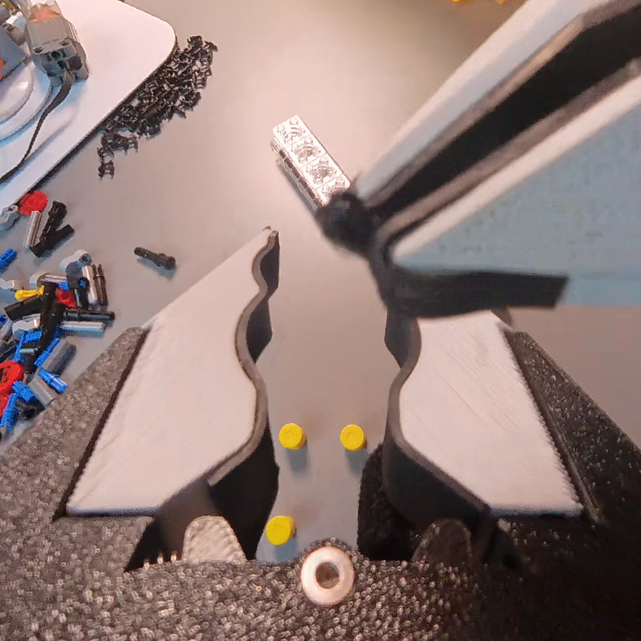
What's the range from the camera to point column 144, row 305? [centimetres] 23.9 centimetres
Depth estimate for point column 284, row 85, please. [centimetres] 27.3 centimetres
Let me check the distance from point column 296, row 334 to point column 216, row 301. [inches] 4.6 inches
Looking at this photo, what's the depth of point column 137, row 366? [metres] 0.088 metres
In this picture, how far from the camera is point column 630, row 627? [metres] 0.053 metres
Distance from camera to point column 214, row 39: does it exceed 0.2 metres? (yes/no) Yes
